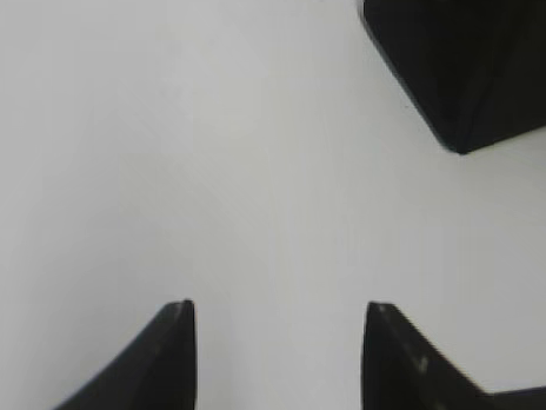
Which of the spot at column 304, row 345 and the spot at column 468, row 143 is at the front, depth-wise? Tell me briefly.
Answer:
The spot at column 304, row 345.
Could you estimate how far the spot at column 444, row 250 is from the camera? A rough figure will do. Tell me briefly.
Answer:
38 centimetres or so.
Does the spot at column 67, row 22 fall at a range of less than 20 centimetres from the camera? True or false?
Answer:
false
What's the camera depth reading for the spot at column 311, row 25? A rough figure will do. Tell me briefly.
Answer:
Its depth is about 44 centimetres.
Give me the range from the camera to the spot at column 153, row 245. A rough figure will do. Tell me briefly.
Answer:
About 36 centimetres from the camera.
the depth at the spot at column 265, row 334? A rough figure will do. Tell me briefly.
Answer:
Somewhere near 35 centimetres.
